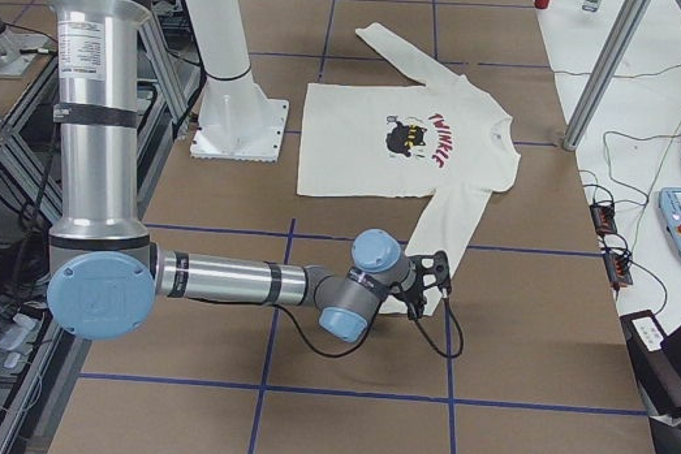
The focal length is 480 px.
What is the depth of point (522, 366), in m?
1.054
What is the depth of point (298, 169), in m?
1.389
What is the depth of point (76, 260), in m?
0.560
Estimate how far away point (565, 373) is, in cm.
104.2
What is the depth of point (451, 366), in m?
1.052
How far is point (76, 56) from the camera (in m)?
0.546
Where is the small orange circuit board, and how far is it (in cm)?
(602, 213), 138.1 cm
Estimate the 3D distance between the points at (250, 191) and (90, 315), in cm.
80.2
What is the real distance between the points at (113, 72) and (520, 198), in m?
1.073
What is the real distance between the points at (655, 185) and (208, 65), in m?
1.372
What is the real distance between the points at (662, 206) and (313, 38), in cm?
130.0
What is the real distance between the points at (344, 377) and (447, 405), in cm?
22.3
